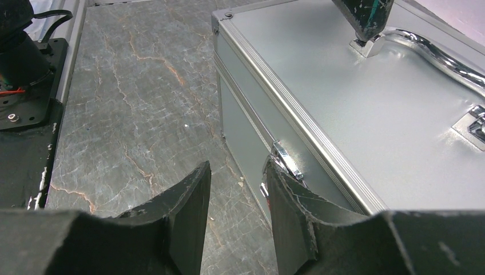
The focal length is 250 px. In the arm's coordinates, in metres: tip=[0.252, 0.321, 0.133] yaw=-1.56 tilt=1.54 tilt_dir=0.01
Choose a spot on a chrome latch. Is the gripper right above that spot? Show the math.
Chrome latch: at (469, 126)
Spot straight below the gripper: (234, 229)
Offset right in the picture ≈ 0.115 m
Offset up in the picture ≈ 0.004 m
Picture right, in the arm's axes = (cos(yaw), sin(yaw)) = (cos(-1.56), sin(-1.56)) = (0.011, -1.000)
Picture up, in the arm's axes = (-sin(yaw), cos(yaw)) = (1.000, 0.011)
Move = offset right · picture right + offset up · picture up = 0.115 · (0.011, -1.000) + 0.004 · (1.000, 0.011) = (0.005, -0.115) m
Target = tip + move = (0.252, 0.321) + (0.005, -0.115) = (0.257, 0.206) m
Length of the move = √(0.005² + (-0.115)²) = 0.115 m
Lined up (within 0.02 m)? 0.115 ≥ 0.02, so no
